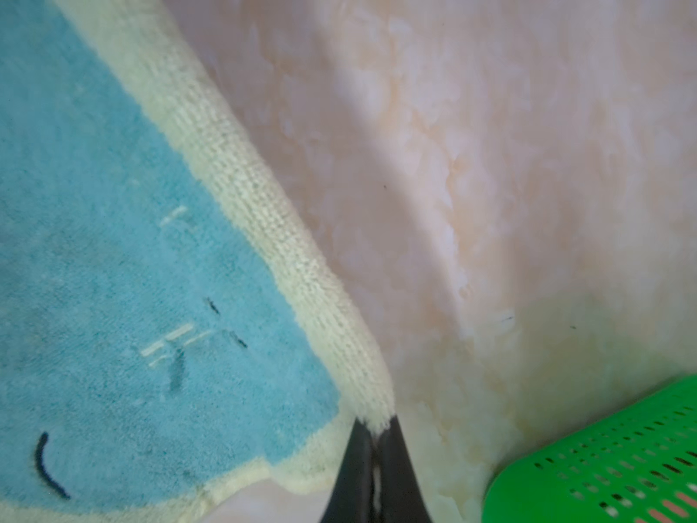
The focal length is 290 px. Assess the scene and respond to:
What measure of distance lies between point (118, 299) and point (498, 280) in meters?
0.177

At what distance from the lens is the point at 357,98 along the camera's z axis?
0.459 feet

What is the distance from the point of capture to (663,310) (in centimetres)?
18.0

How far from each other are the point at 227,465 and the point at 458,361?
0.407ft

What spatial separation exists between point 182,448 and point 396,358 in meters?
0.104

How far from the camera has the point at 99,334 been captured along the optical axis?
0.123 metres

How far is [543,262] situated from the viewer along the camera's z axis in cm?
16.3

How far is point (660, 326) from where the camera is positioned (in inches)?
7.10

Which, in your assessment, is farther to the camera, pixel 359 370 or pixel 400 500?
pixel 359 370

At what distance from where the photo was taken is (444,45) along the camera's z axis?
144 mm

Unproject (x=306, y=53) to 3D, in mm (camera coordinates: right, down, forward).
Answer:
(-18, -88, 135)

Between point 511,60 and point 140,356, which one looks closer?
point 140,356

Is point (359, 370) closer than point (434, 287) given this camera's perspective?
Yes

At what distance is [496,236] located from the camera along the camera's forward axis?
0.514 feet

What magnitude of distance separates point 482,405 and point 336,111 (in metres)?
0.169

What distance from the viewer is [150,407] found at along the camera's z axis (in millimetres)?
132

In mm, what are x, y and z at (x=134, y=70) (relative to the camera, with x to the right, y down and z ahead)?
(-50, -42, 73)

